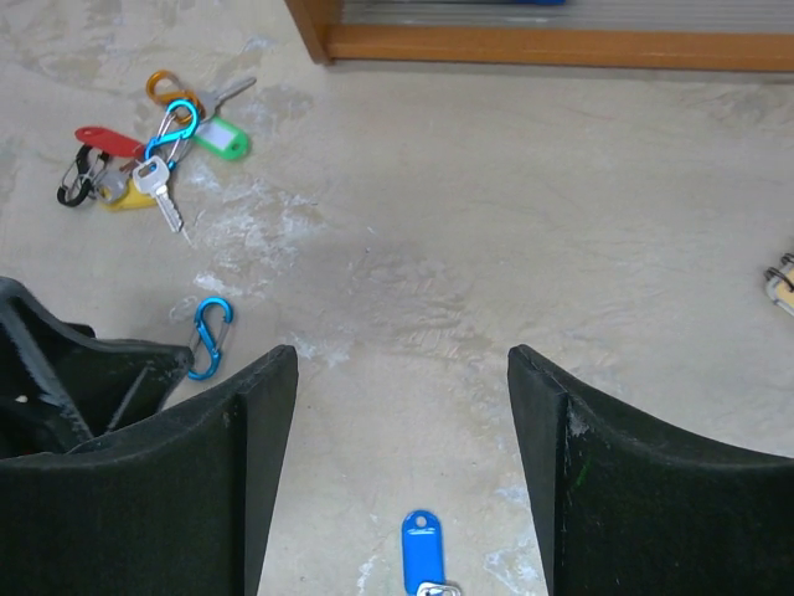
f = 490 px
If a line-scan sensor read this frame column by column starting from the left edge, which would it capture first, the blue clip at 202,335 or the blue plastic tag at 423,545? Answer: the blue clip
If the blue clip at 202,335 were moved to the opposite side of the gripper, would it then be to the right of the gripper from the camera's view? Answer: yes
To check whether a tray fits between them, you run a ruler from the red clip at 103,139 toward the blue plastic tag at 423,545. Which way in the picture does it point, right or left? Answer: right
If a scanner read this picture from top to bottom, which of the red clip at 103,139 or the blue plastic tag at 423,545 would get scanned last? Answer: the blue plastic tag
